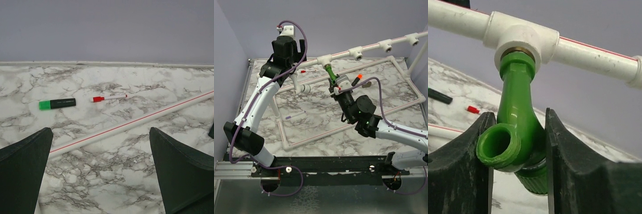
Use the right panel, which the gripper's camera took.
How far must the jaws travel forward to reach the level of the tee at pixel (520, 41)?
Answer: Approximately 5.9 centimeters.
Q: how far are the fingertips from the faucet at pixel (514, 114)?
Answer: Approximately 2.0 centimeters.
